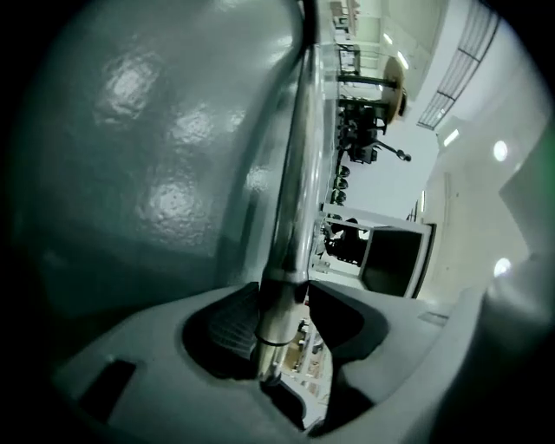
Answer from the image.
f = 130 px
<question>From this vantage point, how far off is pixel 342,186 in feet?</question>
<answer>From where the picture was taken, pixel 342,186 is about 10.8 ft away.</answer>
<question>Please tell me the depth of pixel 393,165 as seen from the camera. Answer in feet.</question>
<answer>Pixel 393,165 lies at roughly 9.5 ft from the camera.</answer>
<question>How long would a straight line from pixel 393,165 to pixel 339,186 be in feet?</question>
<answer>distance from pixel 393,165 to pixel 339,186 is roughly 5.9 ft</answer>
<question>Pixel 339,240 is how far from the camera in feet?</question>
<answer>Seen from the camera, pixel 339,240 lies at a depth of 6.0 ft.</answer>
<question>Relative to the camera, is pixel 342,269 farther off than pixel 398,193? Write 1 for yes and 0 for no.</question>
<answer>1</answer>
